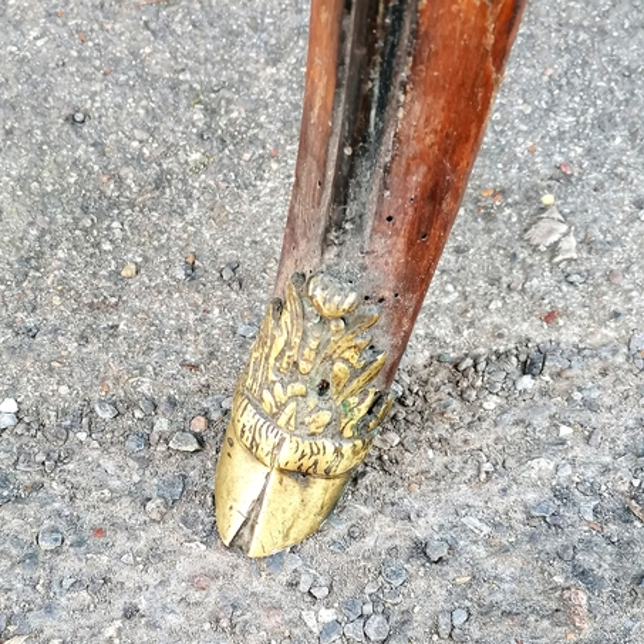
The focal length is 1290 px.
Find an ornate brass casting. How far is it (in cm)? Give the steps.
Position in the image: (300, 415)
Endpoints: (255, 555), (340, 285)
Apparent size = sqrt((340 - 255)**2 + (555 - 285)**2) = 283 px
Real size ~ 7.5 cm
Distance = focal length * real size / apparent size = 1290 * 7.5 / 283 = 34.2 cm
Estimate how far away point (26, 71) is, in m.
0.444
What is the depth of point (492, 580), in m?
0.354
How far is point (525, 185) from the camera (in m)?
0.435
